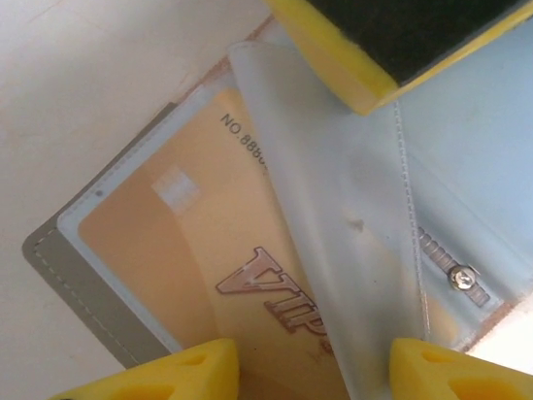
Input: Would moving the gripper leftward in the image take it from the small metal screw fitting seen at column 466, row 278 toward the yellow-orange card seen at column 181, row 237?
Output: Yes
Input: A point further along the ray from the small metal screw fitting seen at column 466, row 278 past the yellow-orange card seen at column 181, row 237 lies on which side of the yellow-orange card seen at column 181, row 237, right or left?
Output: Left
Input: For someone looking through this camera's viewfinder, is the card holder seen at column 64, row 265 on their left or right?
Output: Left
